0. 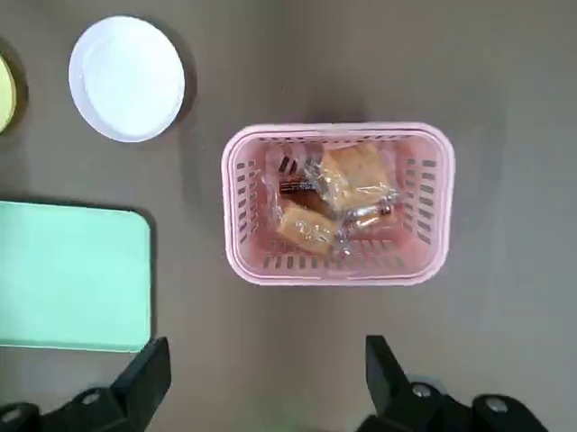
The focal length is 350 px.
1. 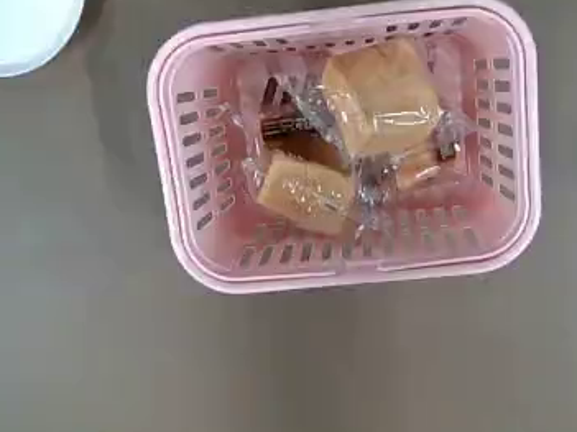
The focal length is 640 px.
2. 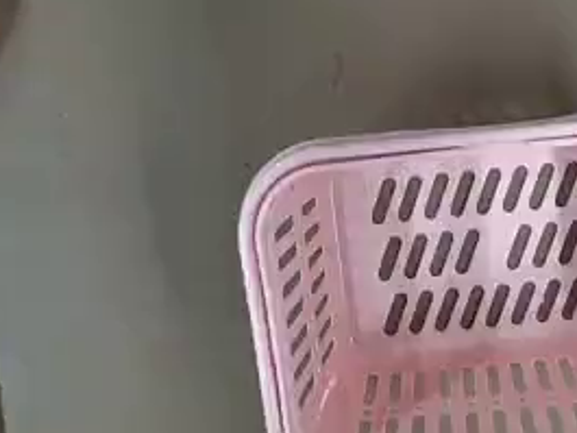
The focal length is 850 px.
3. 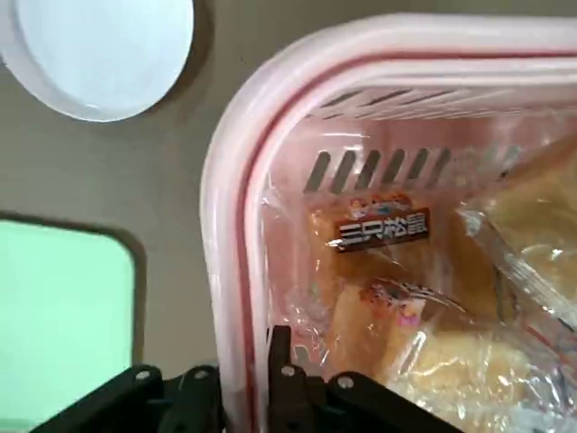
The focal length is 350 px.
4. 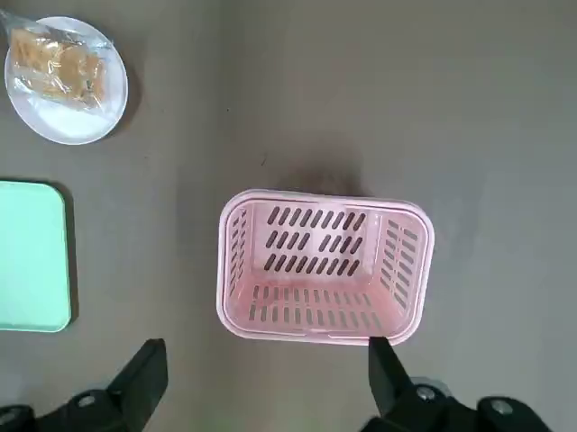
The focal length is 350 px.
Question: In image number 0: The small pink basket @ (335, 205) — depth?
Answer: 0.450 meters

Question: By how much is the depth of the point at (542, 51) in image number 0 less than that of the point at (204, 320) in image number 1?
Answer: 0.158 meters

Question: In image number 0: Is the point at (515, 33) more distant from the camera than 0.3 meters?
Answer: yes

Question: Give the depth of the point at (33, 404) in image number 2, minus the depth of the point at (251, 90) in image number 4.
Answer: 0.115 meters

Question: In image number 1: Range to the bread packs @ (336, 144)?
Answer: 0.512 meters

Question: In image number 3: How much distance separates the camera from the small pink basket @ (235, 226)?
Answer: 0.087 meters

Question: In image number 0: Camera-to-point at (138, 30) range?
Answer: 0.529 meters

